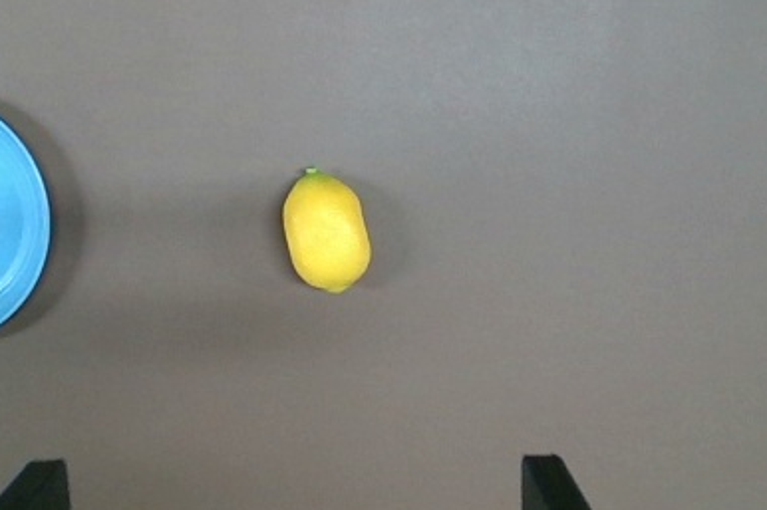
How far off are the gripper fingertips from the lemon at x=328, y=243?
382 mm away.

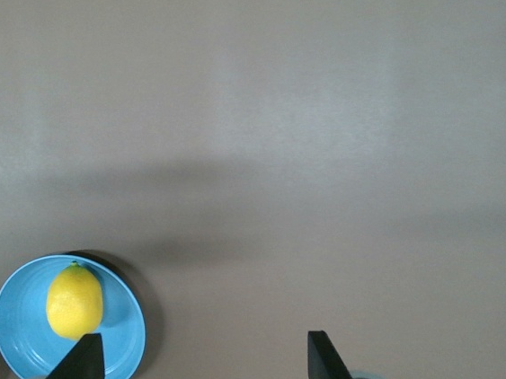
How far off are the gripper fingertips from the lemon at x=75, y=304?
292 mm away.

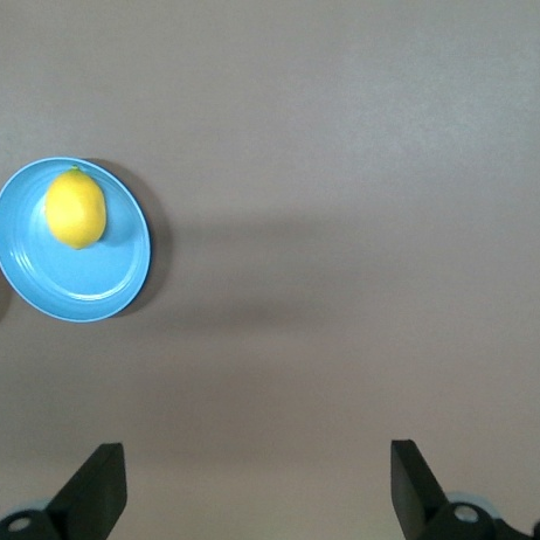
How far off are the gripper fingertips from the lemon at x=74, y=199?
419 mm away.

